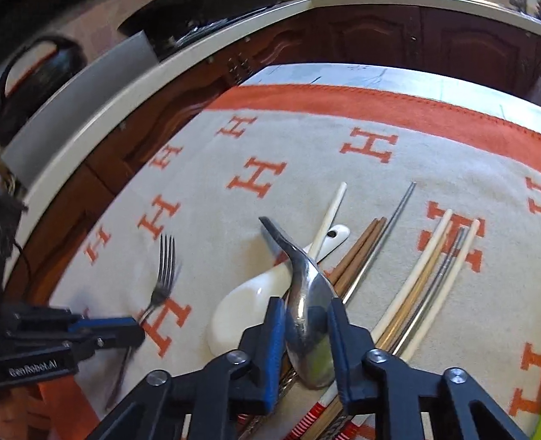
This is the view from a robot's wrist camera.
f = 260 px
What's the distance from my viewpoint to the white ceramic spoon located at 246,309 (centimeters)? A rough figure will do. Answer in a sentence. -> The white ceramic spoon located at 246,309 is at a depth of 14 centimetres.
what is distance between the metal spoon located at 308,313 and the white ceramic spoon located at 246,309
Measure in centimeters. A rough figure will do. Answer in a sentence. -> The real-world distance between the metal spoon located at 308,313 and the white ceramic spoon located at 246,309 is approximately 4 centimetres.
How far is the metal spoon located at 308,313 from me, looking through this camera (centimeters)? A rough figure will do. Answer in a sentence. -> The distance between the lens and the metal spoon located at 308,313 is 12 centimetres.
